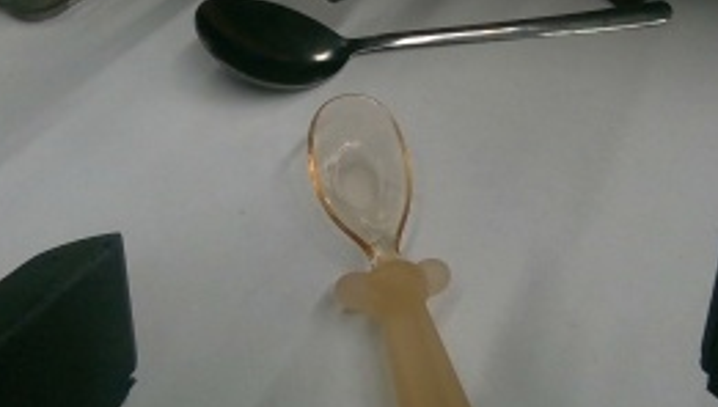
> Between pixel <579, 111> and the amber plastic spoon at <400, 309>, what's closest to the camera?
the amber plastic spoon at <400, 309>
> Is pixel <147, 380> farther from the camera than pixel <647, 160>, or is it the other way around?
pixel <647, 160>
> does the camera sit more than 7.5 cm from pixel <609, 268>
yes
> Compare pixel <111, 306> with pixel <568, 353>: which one is closer to the camera?
pixel <111, 306>
> distance camera pixel <493, 78>
Round it.
about 21 cm
